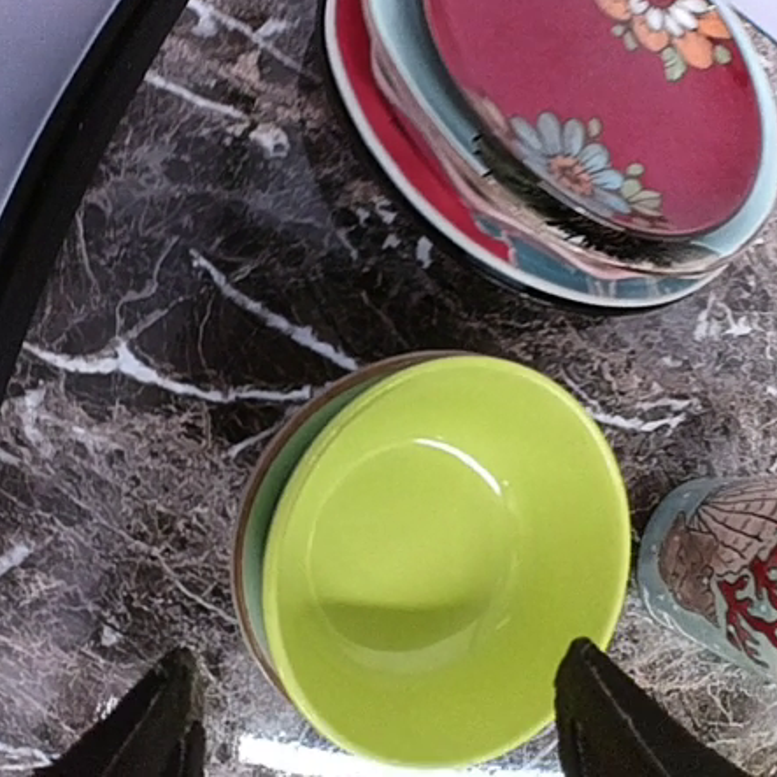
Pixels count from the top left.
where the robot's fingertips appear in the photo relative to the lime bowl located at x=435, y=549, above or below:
below
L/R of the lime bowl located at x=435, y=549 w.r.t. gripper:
right
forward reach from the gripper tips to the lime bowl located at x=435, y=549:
8.1 cm
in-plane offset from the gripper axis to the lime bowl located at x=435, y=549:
right: 1.9 cm, down: 4.3 cm
